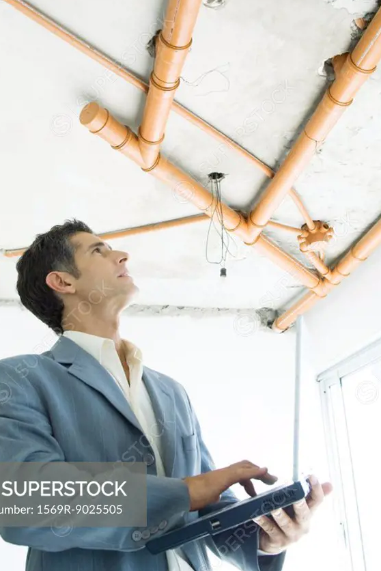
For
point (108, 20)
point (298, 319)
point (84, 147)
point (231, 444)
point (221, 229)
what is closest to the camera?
point (298, 319)

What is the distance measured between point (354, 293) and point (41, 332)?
190 centimetres

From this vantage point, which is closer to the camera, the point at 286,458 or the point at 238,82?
the point at 238,82

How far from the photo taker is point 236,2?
5.55 ft

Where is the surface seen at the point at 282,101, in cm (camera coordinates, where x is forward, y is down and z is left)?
(207, -68, -34)

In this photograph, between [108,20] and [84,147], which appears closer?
[108,20]

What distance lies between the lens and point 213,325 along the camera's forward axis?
3850 millimetres

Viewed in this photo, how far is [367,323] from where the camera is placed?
3.09m

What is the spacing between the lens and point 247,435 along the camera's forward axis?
355cm

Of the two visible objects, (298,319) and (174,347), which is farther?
(174,347)

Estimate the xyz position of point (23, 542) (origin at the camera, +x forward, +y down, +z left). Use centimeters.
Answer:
(75, 34, 22)

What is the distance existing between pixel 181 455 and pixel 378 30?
1.35 metres

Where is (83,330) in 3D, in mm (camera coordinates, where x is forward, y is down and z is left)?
(1108, 89, 210)

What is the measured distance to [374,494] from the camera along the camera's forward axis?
3176mm

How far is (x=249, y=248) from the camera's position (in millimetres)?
3058

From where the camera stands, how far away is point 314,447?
3.57m

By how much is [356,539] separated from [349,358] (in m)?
1.03

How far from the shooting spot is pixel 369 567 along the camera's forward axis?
3196 mm

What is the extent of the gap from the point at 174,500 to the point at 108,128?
1520 millimetres

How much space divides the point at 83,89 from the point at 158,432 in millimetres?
1443

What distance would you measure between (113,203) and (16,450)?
1.99 m

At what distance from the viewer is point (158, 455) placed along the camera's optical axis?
940mm

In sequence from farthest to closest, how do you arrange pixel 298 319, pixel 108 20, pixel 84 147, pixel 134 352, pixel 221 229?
1. pixel 221 229
2. pixel 84 147
3. pixel 108 20
4. pixel 134 352
5. pixel 298 319
